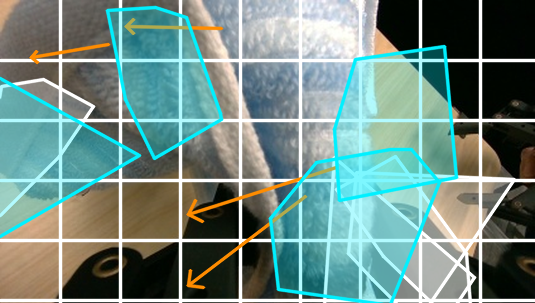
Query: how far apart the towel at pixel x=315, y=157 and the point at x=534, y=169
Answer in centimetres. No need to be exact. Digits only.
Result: 37
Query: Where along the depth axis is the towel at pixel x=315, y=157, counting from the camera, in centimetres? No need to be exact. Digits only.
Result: 6
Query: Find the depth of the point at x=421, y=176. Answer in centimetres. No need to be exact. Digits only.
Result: 33
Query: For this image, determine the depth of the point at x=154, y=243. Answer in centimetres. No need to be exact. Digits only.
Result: 20
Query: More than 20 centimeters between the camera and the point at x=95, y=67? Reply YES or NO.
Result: NO
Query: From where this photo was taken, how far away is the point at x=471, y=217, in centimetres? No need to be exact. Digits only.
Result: 33
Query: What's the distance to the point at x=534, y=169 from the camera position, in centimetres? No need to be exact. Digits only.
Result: 30
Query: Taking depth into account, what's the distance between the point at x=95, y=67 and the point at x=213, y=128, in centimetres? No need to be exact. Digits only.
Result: 3
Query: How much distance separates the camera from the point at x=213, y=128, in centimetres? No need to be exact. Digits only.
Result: 7
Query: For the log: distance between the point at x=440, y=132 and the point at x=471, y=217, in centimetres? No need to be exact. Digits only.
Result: 12
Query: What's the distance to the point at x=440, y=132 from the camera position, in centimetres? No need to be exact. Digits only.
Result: 38
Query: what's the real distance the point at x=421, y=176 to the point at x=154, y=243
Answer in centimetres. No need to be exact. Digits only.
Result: 30
